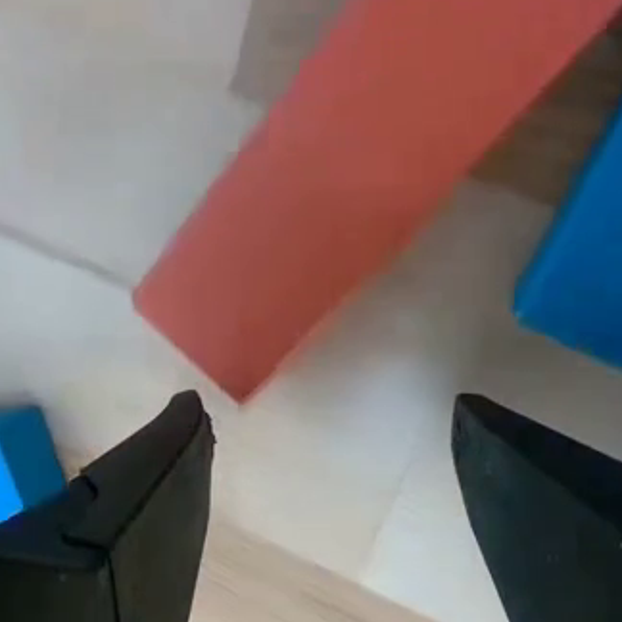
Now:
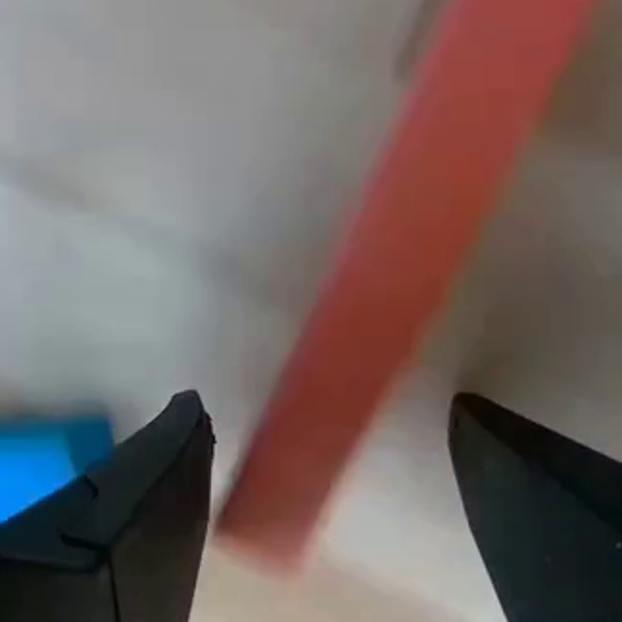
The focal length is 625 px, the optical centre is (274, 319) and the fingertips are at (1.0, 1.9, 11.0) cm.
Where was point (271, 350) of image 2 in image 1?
[167, 355]
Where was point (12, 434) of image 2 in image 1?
out of view
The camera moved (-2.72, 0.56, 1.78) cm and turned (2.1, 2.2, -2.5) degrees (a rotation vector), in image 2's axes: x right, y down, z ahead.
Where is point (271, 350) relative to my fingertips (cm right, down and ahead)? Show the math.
Same point in image 1: (167, 355)
Lens distortion: small
With the camera's turn undone = (167, 355) rotated by (-2.1, -2.2, 2.5) degrees = (140, 373)
Shift in x = 140 - 271 = -131 px
Pixels from centre = 140 - 274 = -134 px
Depth = (focal length · move right - pixels from centre · move ahead) / shift = (625 · (-2.72) - (-134) · 1.78) / (-131) = (-1700 - (-238.52)) / (-131) = -1461.48 / (-131) = 11.2 cm
Right of the camera = (x - centre x) · depth / focal length = (271 - 274) · 11.2 / 625 = -0.1 cm
Down from the camera = (y - centre y) · depth / focal length = (350 - 319) · 11.2 / 625 = 0.6 cm
Offset = (right, down, depth) - fingertips = (-0.1, 0.6, 11.2) - (1.0, 1.9, 11.0) = (-1.1, -1.3, 0.2) cm
Would closing now pinch that exact spot? maybe
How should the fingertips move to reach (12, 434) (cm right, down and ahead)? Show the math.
Same point in image 1: out of view, so can't triangulate
Depth ≈ 12.3 cm
Right of the camera = (x - centre x) · depth / focal length = (12 - 274) · 12.3 / 625 = -5.2 cm
Down from the camera = (y - centre y) · depth / focal length = (434 - 319) · 12.3 / 625 = 2.3 cm
Offset = (right, down, depth) - fingertips = (-5.2, 2.3, 12.3) - (1.0, 1.9, 11.0) = (-6.2, 0.4, 1.3) cm
Would closing now pinch that exact spot? no
